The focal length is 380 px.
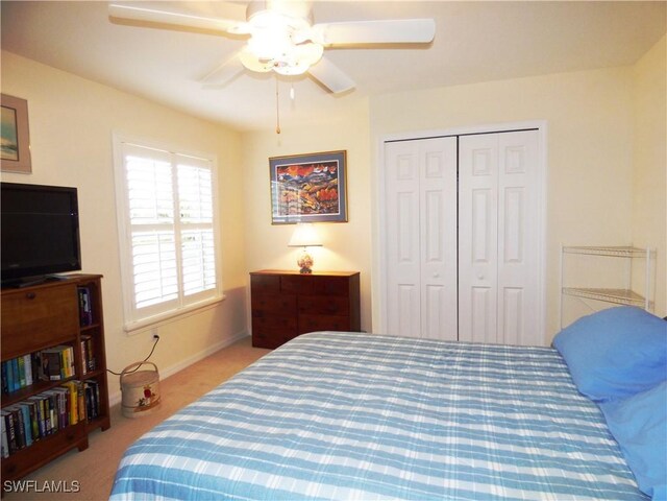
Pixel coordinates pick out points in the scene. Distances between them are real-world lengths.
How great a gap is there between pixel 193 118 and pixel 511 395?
12.0 ft

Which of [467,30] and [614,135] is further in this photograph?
[614,135]

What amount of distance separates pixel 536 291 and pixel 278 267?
2.75 metres

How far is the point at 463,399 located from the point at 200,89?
2.87 m

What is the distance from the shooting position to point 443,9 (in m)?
1.94

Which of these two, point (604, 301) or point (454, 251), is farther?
point (454, 251)

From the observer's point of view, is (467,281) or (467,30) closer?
(467,30)

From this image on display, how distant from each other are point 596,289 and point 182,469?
120 inches

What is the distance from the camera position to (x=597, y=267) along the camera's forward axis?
2939 mm

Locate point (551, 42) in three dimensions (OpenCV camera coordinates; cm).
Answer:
(135, -129, 235)

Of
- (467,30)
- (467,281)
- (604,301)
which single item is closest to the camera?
(467,30)

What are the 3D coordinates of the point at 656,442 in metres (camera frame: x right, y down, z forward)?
(0.88, 0.52, 1.04)

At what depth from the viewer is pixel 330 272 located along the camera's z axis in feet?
13.3

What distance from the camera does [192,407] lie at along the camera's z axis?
4.88 feet

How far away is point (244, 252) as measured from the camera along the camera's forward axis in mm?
4707

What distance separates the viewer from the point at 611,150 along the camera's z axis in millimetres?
2834

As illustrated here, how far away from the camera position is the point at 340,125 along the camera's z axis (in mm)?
4152

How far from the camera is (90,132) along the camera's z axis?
2828 mm

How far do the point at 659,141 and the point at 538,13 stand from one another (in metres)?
1.19

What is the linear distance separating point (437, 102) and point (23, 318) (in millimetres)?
3216

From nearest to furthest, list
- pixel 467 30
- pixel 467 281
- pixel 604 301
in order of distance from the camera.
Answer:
1. pixel 467 30
2. pixel 604 301
3. pixel 467 281

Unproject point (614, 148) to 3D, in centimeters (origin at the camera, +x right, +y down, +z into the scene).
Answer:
(209, -76, 283)

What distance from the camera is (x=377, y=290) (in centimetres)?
346
